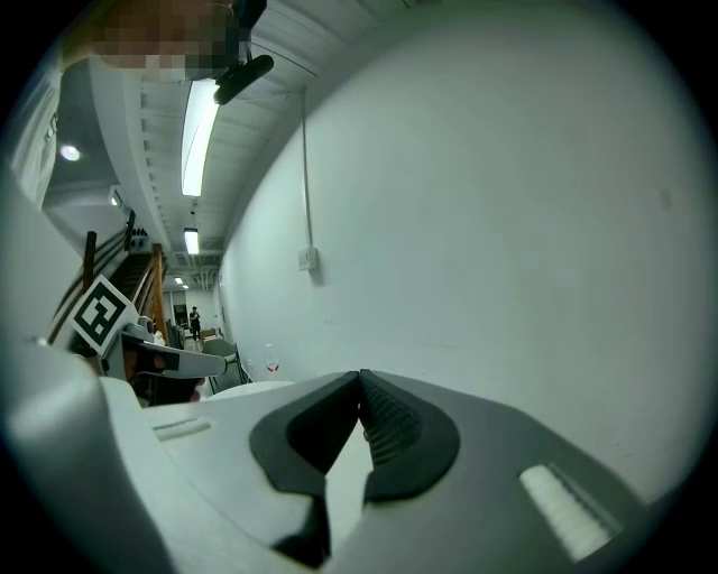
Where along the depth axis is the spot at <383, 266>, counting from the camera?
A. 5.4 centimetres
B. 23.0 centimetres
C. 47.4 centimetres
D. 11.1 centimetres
C
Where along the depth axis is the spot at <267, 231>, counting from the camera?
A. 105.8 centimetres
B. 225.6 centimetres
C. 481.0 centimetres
A
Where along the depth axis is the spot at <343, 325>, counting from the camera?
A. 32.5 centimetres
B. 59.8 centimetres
B
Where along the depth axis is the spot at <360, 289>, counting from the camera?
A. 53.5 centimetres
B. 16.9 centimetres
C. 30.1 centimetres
A
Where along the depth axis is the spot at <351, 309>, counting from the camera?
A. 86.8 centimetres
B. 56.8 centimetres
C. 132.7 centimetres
B
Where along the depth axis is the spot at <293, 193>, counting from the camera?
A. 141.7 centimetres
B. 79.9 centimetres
B
